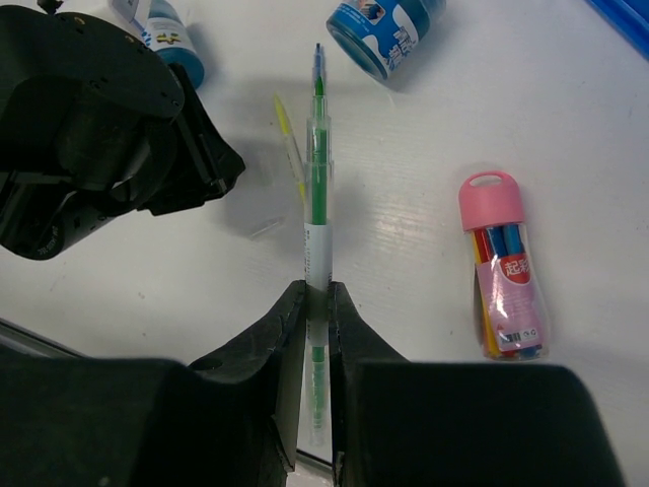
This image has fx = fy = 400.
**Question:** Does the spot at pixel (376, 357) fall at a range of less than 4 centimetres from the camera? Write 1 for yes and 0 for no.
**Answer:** 0

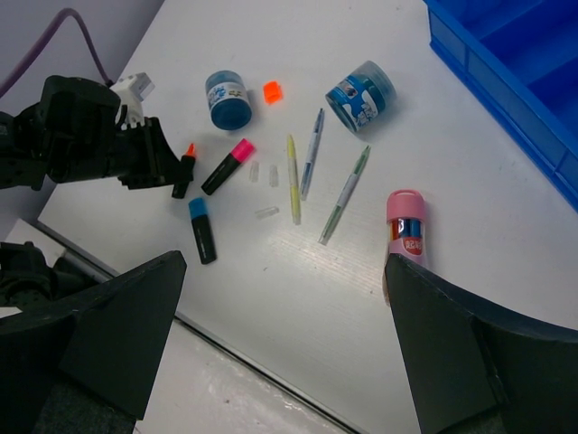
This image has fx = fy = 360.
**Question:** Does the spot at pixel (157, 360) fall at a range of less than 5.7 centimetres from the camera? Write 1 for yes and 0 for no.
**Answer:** 0

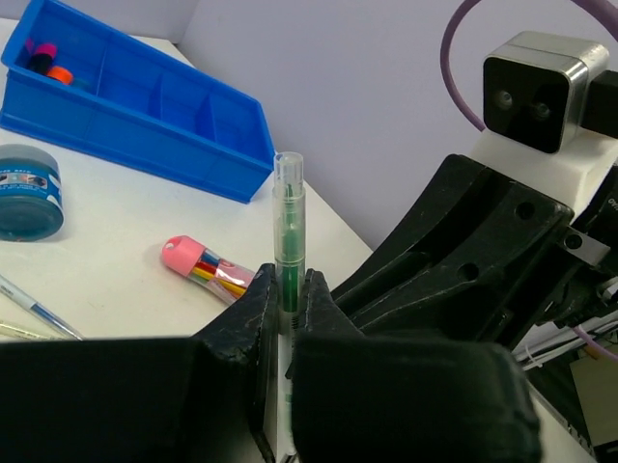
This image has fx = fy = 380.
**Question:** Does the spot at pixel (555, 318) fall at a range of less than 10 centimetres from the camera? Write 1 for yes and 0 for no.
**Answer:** 0

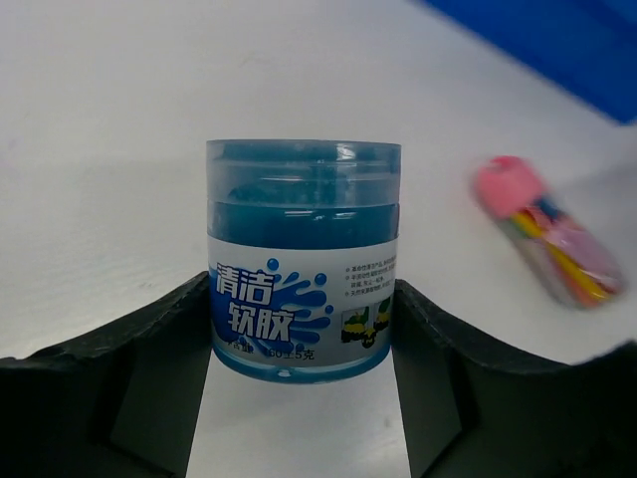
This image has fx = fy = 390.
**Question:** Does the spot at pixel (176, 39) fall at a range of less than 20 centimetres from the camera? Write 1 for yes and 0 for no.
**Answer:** 0

